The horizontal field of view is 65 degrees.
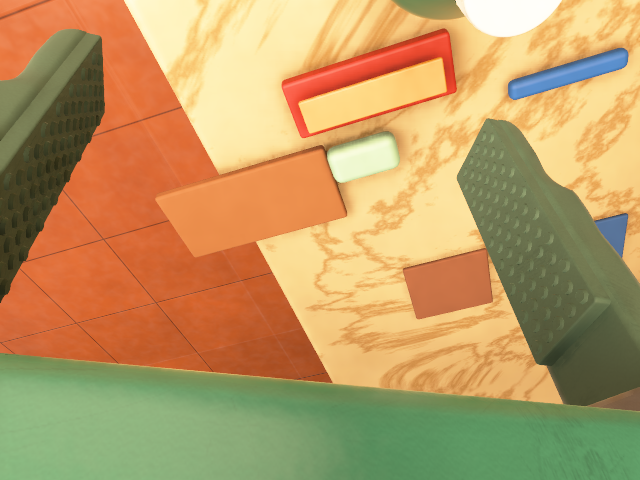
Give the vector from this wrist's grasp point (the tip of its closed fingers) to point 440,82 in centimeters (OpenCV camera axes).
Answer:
(9.5, -8.2, 23.2)

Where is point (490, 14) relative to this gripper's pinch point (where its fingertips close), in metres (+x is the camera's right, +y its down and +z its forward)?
(0.060, -0.037, 0.020)

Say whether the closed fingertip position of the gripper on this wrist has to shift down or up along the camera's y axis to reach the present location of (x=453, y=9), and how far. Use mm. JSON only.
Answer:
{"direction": "up", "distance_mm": 63}

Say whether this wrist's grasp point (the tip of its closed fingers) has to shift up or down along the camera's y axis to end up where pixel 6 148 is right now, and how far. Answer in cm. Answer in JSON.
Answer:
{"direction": "down", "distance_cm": 2.0}

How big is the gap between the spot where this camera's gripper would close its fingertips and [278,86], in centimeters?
26.9

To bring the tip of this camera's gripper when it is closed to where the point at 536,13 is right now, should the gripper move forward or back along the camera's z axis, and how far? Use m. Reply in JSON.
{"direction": "forward", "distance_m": 0.020}

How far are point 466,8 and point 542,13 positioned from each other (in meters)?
0.03

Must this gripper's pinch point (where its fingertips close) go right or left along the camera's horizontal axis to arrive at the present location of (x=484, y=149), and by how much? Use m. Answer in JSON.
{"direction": "right", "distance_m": 0.052}

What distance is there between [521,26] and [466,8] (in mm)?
20

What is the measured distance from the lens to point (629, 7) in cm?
36.9

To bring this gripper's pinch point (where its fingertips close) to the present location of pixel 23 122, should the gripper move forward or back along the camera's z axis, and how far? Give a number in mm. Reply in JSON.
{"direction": "back", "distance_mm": 51}

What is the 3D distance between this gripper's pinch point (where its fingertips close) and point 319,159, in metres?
0.29

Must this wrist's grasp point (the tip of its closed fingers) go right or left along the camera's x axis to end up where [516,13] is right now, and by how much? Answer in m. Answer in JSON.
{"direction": "right", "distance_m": 0.069}

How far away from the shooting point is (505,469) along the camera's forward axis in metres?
0.05

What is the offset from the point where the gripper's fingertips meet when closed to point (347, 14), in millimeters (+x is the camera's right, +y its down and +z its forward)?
(25, -127, 220)

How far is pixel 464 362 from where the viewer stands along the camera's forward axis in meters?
0.67

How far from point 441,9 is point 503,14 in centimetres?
6.1

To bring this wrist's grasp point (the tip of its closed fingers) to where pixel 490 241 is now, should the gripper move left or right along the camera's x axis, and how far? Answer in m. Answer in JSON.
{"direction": "right", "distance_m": 0.050}

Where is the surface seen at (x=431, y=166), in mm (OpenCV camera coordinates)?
(101, -66, 454)

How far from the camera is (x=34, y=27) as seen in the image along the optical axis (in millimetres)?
1197
